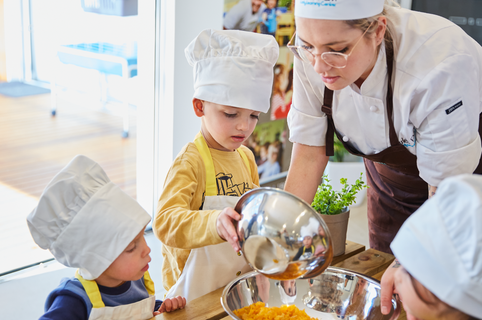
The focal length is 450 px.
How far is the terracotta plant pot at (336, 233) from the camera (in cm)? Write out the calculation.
Edge pixels: (323, 214), (336, 256)
Physical span ≈ 13.1 cm
Apparent span = sqrt((336 - 323)^2 + (256 - 214)^2) = 44 px
Distance from the camera = focal length * physical span / apparent span = 450 * 13.1 / 44 = 134.0 cm
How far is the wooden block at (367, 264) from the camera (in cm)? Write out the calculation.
Edge pixels: (333, 265), (395, 258)
Physical span ≈ 18.2 cm
Apparent span = sqrt((395 - 333)^2 + (265 - 258)^2) = 62 px
Distance from the camera = focal length * physical span / apparent span = 450 * 18.2 / 62 = 132.1 cm
